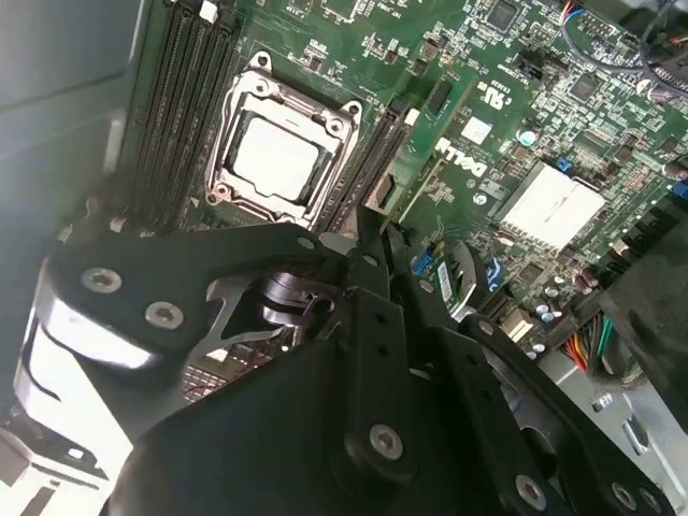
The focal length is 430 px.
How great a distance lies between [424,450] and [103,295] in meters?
0.062

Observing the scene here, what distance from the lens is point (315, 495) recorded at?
0.061 meters

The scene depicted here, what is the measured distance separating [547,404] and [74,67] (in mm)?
226

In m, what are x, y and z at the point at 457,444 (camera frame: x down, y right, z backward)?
(0.035, 0.021, -0.079)

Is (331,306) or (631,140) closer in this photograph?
(331,306)

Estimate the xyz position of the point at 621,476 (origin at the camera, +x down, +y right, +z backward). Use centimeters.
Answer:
(4.5, 5.6, -8.4)

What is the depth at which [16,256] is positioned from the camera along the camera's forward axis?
0.707 ft

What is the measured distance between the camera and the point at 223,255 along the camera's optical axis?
0.097m

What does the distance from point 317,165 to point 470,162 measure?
90 millimetres

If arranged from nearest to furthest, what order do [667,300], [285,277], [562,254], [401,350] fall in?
[401,350] < [285,277] < [667,300] < [562,254]

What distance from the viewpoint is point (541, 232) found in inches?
10.18

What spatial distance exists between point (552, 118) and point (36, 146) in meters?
0.259

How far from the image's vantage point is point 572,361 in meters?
0.293

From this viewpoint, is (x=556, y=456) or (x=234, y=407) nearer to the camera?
(x=234, y=407)

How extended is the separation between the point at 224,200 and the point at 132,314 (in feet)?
0.707

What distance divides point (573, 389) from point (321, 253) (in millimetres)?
245

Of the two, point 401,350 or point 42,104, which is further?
point 42,104

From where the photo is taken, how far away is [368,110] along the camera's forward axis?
0.788ft

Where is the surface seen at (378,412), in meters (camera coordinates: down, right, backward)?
(0.026, 0.006, -0.070)

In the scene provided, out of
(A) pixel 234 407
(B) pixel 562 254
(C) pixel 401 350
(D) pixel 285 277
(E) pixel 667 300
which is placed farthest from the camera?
(B) pixel 562 254

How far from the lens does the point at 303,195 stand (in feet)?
0.879

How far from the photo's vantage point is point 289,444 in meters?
0.067

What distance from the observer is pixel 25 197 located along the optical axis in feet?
0.661
